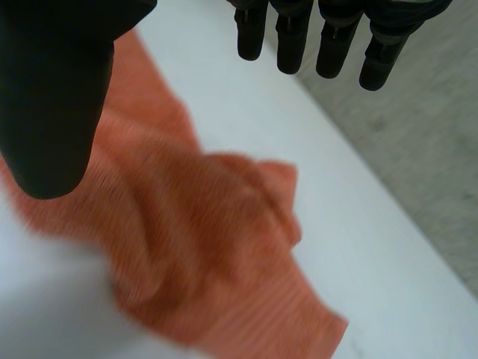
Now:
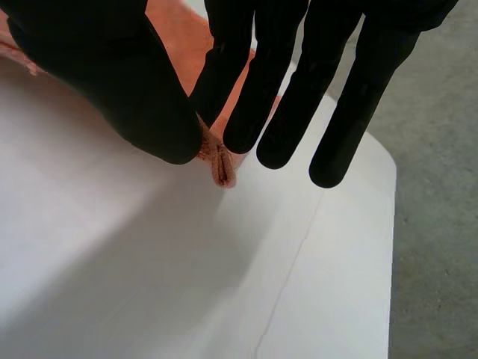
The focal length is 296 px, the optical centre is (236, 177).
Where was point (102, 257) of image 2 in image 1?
out of view
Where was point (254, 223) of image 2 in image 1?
out of view
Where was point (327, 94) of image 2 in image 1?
[426, 239]
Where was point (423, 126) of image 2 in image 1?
out of view
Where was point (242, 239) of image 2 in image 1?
out of view
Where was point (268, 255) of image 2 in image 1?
out of view
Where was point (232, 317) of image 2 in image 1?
out of view
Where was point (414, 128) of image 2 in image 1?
out of view
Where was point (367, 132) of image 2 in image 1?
[469, 291]
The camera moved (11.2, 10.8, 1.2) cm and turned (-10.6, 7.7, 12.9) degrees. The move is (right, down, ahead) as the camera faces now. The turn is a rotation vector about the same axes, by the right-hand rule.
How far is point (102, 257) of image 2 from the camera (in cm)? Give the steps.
Match in image 1: out of view, so can't triangulate
Depth by eye ≈ 19.4 cm
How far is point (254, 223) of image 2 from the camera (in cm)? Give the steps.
Match in image 1: out of view, so can't triangulate
Depth by eye ≈ 28.6 cm
